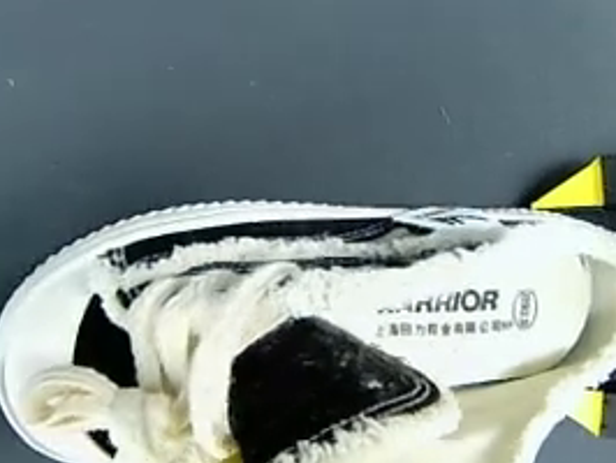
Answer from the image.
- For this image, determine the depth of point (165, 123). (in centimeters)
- about 19.8 centimetres
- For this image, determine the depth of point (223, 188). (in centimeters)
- about 20.0 centimetres
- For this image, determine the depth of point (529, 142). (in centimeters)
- about 21.3 centimetres
